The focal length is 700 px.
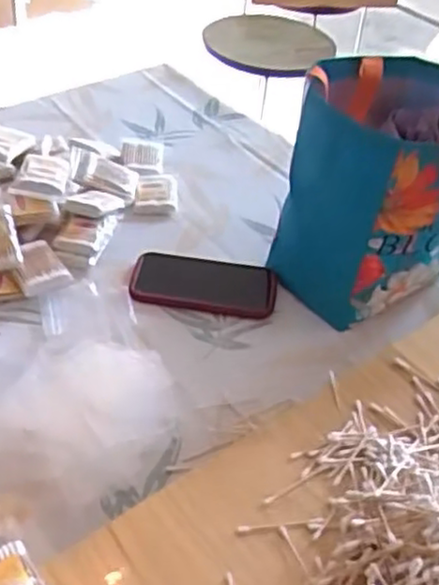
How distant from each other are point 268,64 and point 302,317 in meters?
0.846

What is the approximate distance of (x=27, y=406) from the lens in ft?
2.175

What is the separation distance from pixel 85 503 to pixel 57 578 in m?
0.113

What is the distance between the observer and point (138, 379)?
2.338 feet

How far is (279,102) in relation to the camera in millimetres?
1552

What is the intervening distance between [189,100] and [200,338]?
591 mm

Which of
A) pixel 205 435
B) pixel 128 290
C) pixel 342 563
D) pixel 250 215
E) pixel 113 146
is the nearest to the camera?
pixel 342 563

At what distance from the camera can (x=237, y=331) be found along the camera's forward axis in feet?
2.691

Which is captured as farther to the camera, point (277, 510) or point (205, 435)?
point (205, 435)

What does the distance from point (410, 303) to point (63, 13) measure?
7.381ft

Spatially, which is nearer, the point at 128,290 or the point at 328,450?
the point at 328,450

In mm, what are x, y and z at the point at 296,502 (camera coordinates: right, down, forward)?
(64, 175, 587)

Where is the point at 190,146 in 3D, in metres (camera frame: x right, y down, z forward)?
(-0.046, -0.234, 1.125)

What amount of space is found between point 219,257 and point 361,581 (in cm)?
46.9

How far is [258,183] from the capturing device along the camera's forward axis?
1.052 meters

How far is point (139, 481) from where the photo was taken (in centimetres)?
65.3

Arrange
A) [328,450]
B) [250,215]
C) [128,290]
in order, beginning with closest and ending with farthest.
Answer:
[328,450], [128,290], [250,215]

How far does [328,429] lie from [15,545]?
0.931 feet

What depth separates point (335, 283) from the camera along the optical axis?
0.815 m

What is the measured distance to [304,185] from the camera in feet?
2.659

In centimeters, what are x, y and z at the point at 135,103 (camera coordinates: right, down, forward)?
(-14.3, -32.2, 119.1)

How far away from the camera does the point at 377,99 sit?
855mm

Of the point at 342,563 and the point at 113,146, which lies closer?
the point at 342,563
